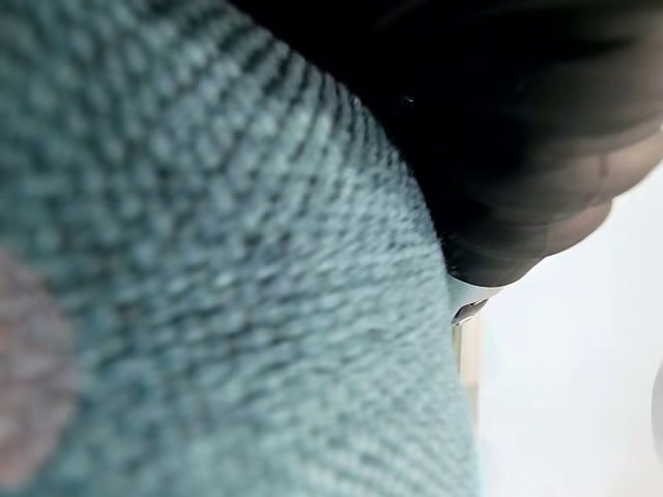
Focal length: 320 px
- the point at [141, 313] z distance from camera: 8.6 cm
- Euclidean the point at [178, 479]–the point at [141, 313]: 4.5 cm
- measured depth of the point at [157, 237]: 8.9 cm
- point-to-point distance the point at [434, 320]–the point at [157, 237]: 7.6 cm
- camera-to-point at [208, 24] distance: 4.3 cm
